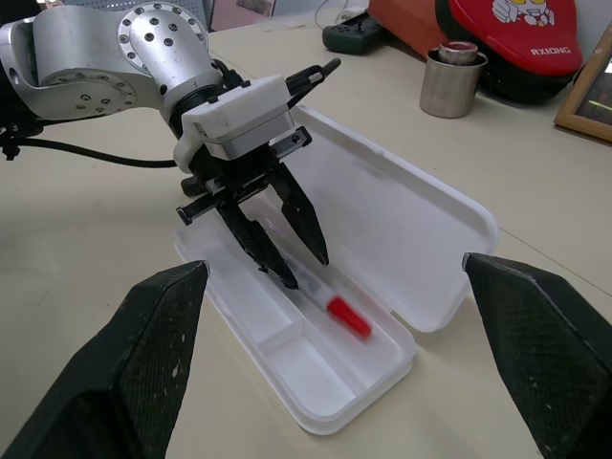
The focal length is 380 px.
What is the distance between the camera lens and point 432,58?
1.633 ft

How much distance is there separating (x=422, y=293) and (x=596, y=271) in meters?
0.17

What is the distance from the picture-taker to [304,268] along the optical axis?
290 mm

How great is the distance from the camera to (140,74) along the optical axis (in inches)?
9.33

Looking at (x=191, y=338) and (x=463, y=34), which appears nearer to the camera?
(x=191, y=338)

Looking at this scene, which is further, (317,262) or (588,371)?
(317,262)

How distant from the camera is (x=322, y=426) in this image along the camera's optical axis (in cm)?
21.3

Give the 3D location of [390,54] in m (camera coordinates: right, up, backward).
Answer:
(0.161, 0.320, -0.687)

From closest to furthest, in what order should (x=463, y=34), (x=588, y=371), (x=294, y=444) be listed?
1. (x=588, y=371)
2. (x=294, y=444)
3. (x=463, y=34)

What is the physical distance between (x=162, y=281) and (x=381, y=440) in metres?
0.18

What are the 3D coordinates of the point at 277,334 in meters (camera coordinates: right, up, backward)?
(-0.017, -0.071, -0.255)

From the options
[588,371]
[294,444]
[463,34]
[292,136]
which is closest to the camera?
[588,371]

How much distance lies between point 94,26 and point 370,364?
276 mm

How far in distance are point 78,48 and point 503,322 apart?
10.44 inches

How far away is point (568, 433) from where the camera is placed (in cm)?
6.3

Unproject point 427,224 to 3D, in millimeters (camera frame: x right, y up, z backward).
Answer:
(75, 3, -227)

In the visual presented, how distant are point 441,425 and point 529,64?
47.7cm

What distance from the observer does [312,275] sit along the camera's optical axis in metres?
0.28

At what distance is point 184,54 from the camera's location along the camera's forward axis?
23.9 centimetres

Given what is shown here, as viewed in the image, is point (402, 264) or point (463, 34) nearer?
point (402, 264)

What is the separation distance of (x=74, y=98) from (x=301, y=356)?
226 mm

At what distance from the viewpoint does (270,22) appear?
86.5cm

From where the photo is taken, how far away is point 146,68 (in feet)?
0.79
